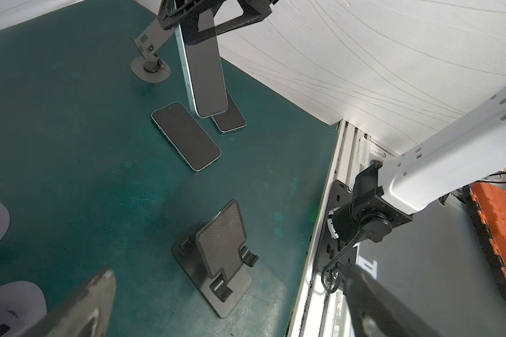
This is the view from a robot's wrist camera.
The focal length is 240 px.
does the gripper need to shift left to line up with the dark phone at (174,121)
Write 1 for yes and 0 for no.
1
What's the approach distance from the fingertips to the dark phone at (174,121)?
roughly 376 millimetres
